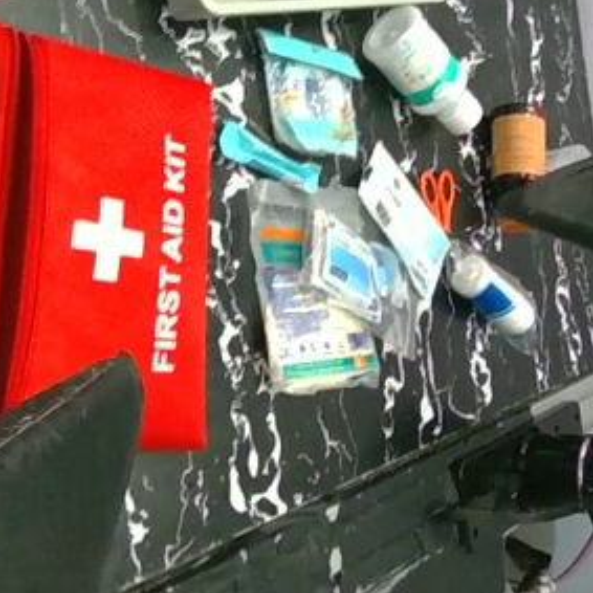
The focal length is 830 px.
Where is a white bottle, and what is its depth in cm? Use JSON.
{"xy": [405, 49], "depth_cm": 54.3}
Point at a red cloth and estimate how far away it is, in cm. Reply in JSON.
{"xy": [66, 237], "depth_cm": 34.7}
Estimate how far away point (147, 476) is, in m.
0.401
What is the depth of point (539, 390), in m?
0.710
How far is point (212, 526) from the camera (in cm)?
42.8
